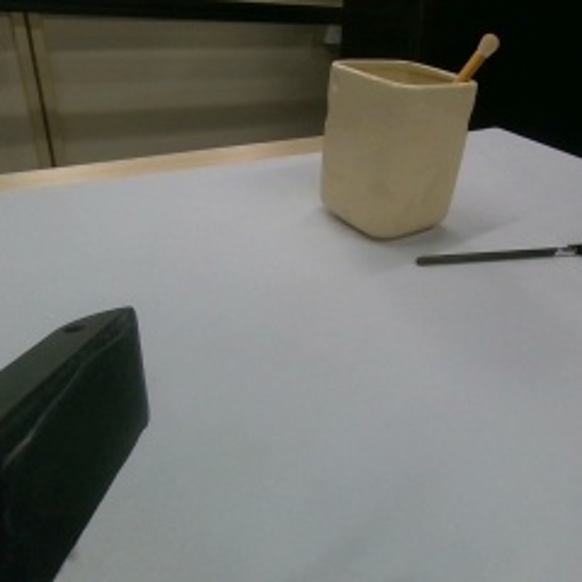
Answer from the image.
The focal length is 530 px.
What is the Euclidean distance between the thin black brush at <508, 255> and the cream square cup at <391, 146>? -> about 11.9 cm
